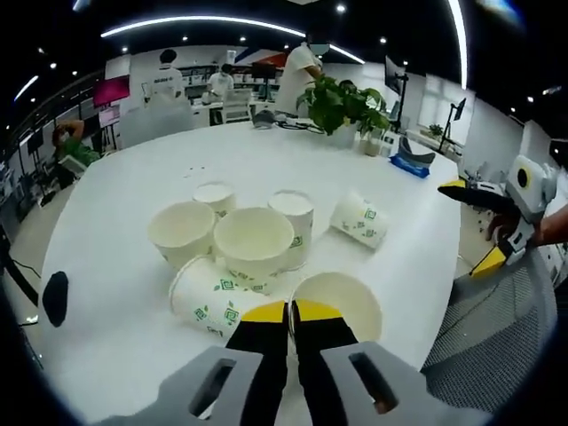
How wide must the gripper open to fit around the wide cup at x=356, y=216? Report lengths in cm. It's about 5.8 cm across.
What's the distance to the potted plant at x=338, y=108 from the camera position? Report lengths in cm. The depth is 60.6 cm.
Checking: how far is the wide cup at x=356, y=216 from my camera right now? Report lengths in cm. Its depth is about 26.2 cm.
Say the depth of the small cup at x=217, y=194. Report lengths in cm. Maybe 21.6 cm.
